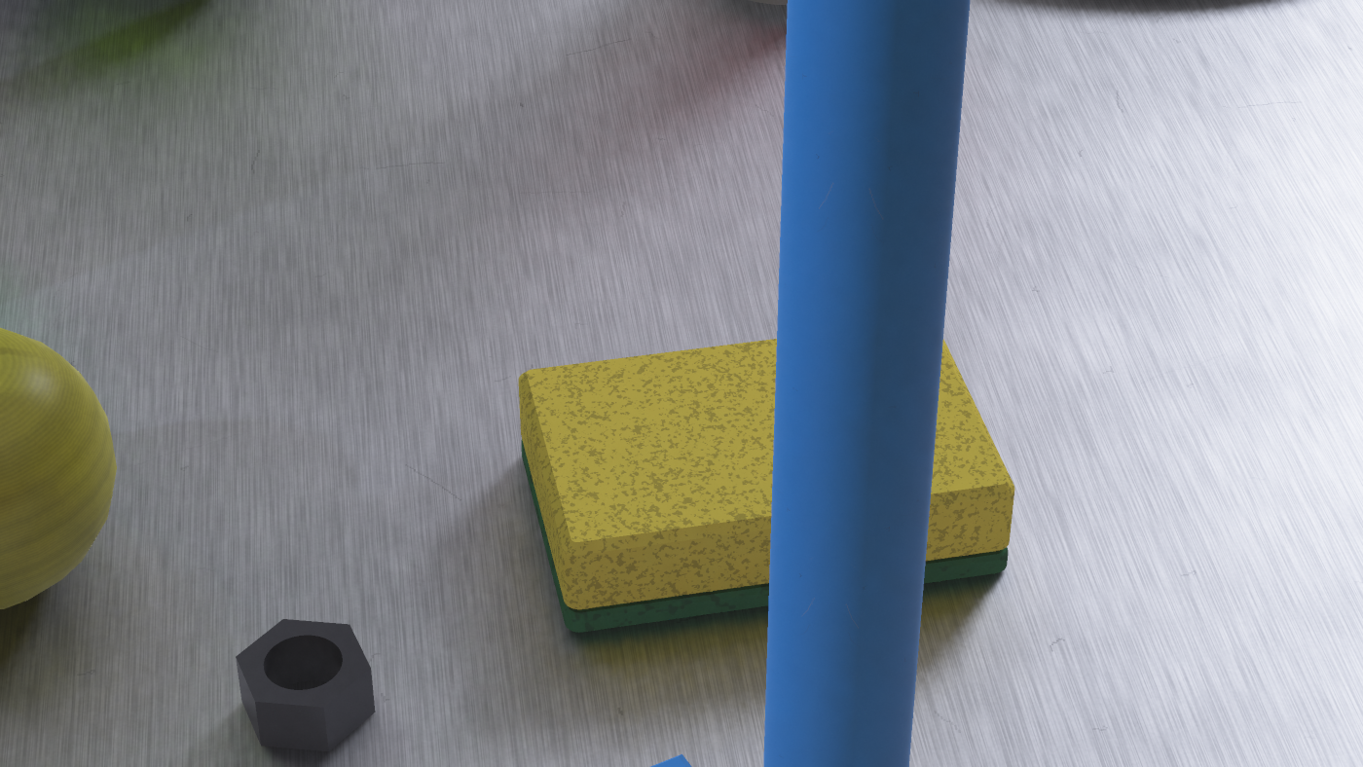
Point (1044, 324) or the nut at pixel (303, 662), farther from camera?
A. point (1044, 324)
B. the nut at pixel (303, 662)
A
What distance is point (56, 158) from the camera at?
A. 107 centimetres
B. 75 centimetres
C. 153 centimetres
B
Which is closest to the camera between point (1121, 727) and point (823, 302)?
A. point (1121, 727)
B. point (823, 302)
B
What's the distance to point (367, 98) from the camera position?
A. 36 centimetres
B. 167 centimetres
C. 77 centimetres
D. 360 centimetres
C
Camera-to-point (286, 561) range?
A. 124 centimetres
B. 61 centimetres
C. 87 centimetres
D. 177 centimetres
B
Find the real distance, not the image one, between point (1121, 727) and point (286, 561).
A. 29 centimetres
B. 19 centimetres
B
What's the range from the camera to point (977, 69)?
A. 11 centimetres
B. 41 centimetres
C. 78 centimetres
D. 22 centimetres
C
